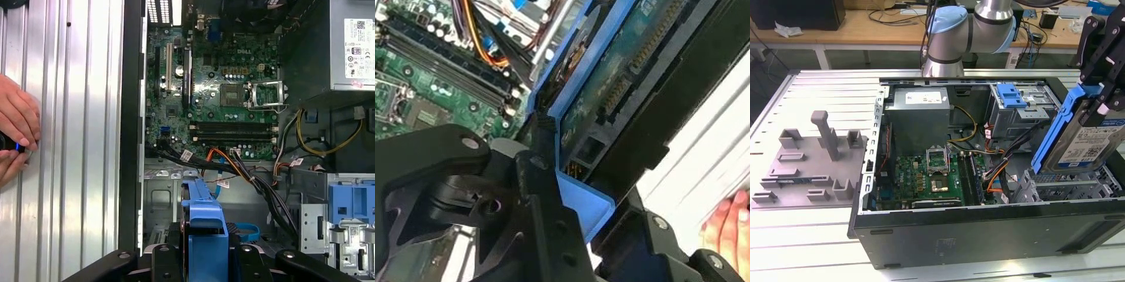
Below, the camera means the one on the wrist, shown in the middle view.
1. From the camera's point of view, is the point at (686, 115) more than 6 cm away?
Yes.
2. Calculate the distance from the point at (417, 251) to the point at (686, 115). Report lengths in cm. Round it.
41 cm.
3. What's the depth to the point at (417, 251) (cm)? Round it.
44 cm.
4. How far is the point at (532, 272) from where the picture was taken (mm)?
75 mm.
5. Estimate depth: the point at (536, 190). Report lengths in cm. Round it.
10 cm.
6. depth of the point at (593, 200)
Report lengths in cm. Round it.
12 cm.
